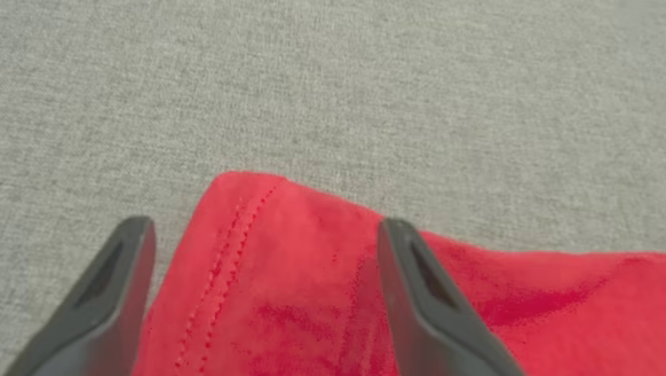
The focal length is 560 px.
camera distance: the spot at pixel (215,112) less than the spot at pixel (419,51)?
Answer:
Yes
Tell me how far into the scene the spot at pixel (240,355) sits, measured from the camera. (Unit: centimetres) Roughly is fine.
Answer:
~12 centimeters
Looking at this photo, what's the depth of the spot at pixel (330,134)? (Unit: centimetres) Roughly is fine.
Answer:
~17 centimeters
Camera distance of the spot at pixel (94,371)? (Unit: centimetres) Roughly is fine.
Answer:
~7 centimeters
